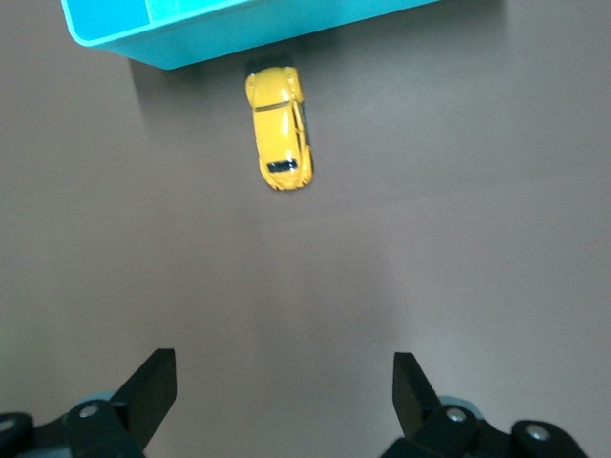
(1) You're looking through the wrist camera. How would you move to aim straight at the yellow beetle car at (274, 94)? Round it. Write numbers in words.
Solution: Two centimetres left, then seventeen centimetres up
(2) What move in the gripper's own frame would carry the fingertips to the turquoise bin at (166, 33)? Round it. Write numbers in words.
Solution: Nine centimetres left, then twenty centimetres up, then twelve centimetres forward
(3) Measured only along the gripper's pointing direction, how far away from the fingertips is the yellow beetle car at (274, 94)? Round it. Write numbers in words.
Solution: Seventeen centimetres
